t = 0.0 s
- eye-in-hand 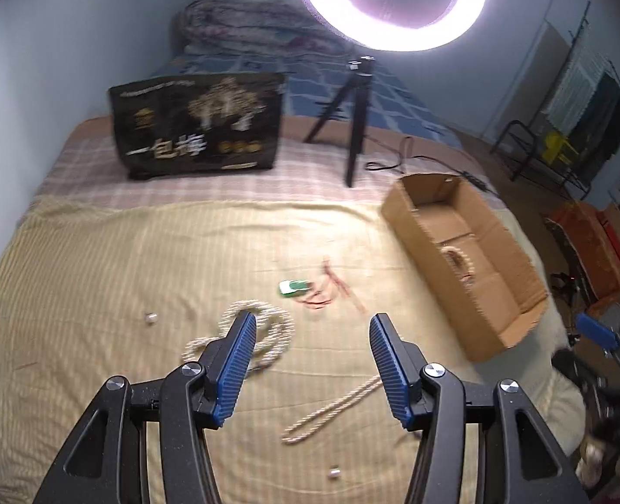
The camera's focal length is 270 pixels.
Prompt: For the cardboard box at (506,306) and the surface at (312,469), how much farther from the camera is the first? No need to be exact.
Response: ~14 cm

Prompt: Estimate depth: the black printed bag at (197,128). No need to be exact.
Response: ~30 cm

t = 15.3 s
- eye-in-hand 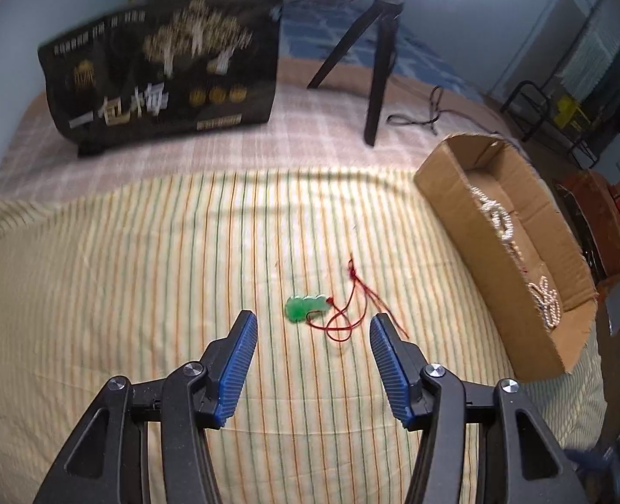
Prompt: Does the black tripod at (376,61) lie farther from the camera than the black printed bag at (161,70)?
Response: Yes

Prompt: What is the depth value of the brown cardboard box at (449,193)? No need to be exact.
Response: ~22 cm

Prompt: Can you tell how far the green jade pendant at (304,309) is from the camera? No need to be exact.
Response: ~19 cm

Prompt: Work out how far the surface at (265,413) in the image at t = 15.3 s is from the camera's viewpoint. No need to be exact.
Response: ~15 cm

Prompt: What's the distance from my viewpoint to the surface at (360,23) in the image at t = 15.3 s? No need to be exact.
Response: ~21 cm

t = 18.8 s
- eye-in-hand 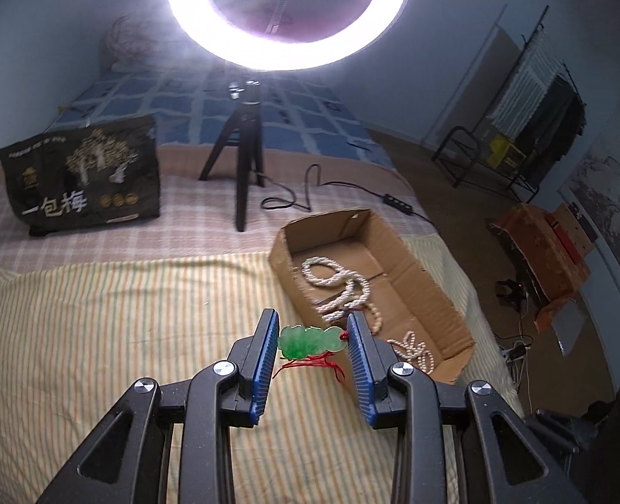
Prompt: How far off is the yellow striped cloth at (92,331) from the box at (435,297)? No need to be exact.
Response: ~43 cm

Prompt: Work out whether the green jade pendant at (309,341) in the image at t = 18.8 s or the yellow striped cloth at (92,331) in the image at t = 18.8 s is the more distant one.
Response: The yellow striped cloth

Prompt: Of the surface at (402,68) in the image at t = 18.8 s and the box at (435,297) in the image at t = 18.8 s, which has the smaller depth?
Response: The box at (435,297) in the image at t = 18.8 s

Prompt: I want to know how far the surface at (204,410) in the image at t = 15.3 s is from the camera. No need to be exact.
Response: ~6 cm

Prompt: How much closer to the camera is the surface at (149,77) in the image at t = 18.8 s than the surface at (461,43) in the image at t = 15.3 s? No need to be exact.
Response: 50 cm

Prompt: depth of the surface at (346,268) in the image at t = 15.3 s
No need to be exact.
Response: ~21 cm

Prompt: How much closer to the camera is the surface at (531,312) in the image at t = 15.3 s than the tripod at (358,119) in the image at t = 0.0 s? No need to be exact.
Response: 20 cm

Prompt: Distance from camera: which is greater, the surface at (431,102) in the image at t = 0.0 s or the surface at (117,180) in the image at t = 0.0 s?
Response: The surface at (431,102) in the image at t = 0.0 s

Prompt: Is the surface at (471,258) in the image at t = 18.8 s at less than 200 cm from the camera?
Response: Yes

